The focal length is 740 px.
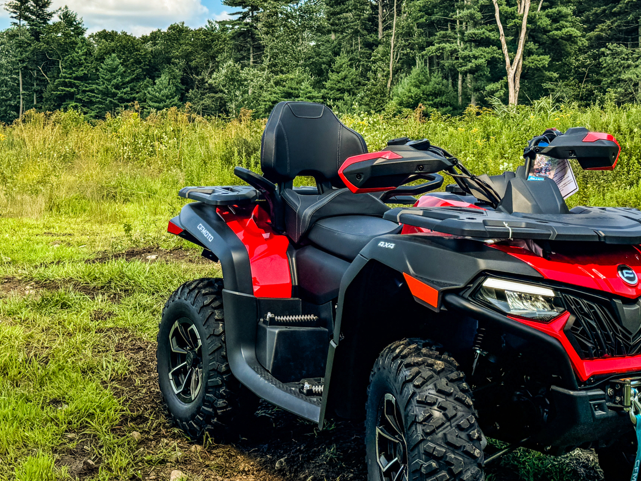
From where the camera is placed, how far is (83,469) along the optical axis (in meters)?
2.99

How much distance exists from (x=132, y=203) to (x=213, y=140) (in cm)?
232

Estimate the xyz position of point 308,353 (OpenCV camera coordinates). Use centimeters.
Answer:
(-5, 45, 300)

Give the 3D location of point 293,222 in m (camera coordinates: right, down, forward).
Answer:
(-0.11, -0.08, 3.12)

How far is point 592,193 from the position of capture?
7.45 m

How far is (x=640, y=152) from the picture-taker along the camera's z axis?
26.2 ft

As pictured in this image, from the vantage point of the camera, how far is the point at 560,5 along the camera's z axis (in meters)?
34.0

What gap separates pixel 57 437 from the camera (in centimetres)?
323

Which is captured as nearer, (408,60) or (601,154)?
(601,154)

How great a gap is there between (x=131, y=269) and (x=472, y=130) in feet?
18.6

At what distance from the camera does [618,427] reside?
199 cm

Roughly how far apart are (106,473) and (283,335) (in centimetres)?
84

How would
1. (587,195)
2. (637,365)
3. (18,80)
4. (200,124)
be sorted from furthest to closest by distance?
(18,80), (200,124), (587,195), (637,365)

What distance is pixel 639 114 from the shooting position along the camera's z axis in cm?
886

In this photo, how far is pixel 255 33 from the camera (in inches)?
1900

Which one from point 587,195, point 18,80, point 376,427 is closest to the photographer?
point 376,427

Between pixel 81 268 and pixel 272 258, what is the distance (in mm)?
3666

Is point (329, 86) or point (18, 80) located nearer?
point (329, 86)

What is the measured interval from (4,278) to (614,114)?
7.34 meters

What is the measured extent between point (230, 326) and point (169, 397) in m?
0.61

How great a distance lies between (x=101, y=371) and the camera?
4044 mm

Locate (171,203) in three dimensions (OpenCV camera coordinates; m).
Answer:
(-1.91, -0.49, 9.62)

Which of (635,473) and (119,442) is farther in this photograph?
(119,442)
